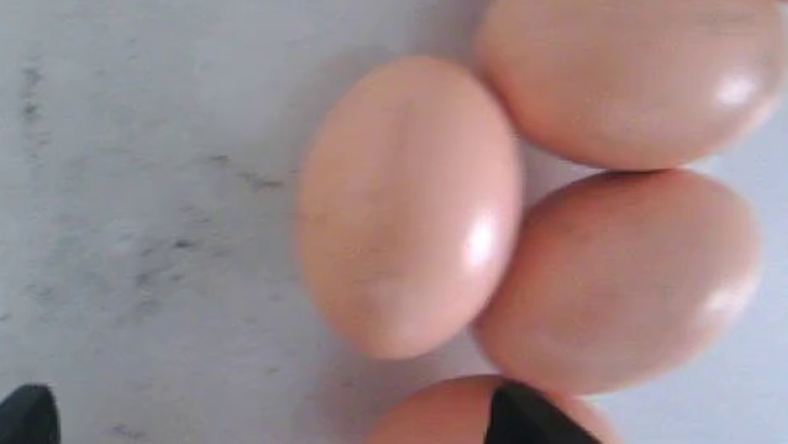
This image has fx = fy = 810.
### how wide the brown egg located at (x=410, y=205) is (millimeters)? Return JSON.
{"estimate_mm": 40}

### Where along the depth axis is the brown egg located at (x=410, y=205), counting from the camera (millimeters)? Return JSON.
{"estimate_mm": 135}

